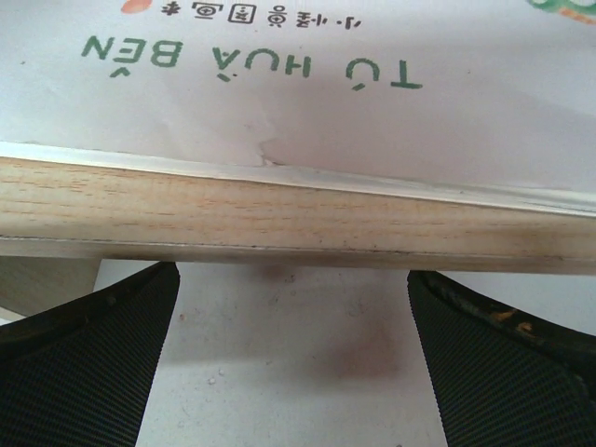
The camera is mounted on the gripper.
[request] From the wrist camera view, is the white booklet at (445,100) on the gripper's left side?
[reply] No
